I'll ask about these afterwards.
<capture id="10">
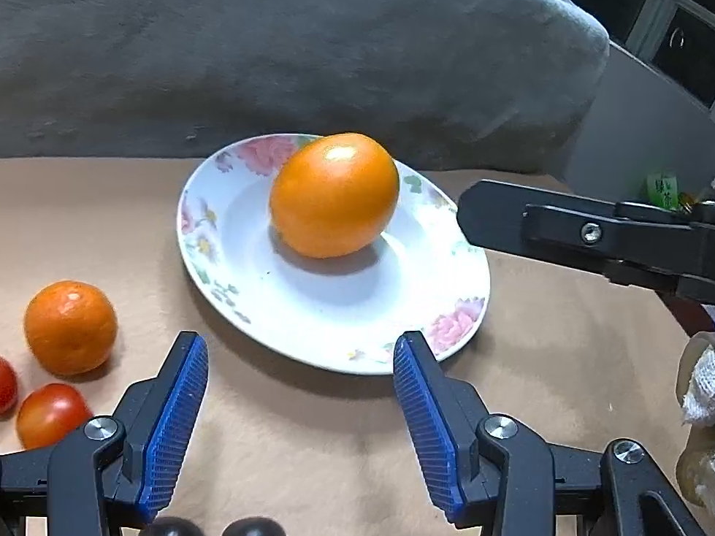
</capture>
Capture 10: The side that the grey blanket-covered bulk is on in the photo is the left.
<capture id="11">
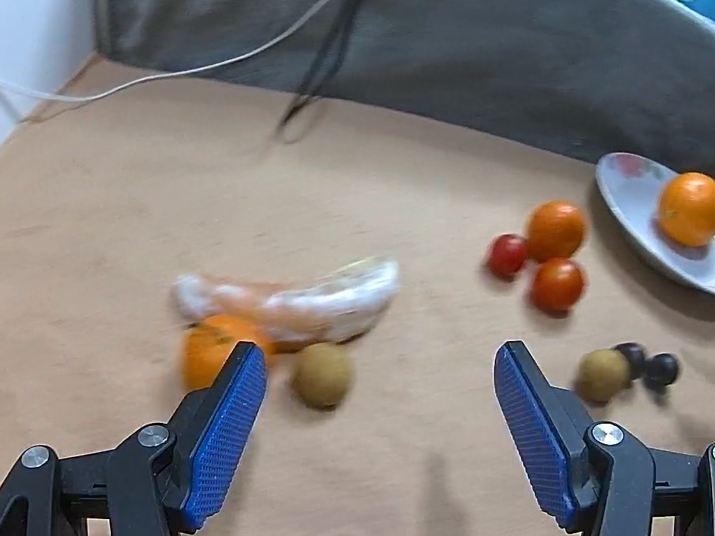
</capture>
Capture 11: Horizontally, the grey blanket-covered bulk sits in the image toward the right.
